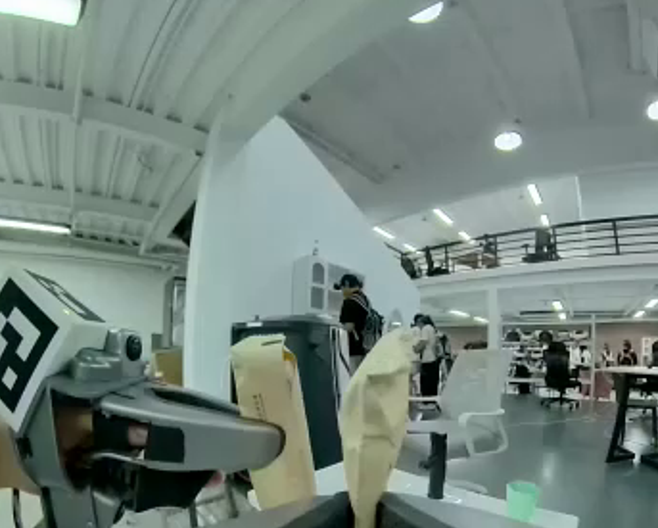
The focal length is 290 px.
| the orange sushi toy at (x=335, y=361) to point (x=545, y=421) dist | Orange sushi toy not visible. |
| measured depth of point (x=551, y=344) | 410 cm. |
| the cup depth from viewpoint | 39 cm. |
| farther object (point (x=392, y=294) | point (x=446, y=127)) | Point (x=446, y=127). |
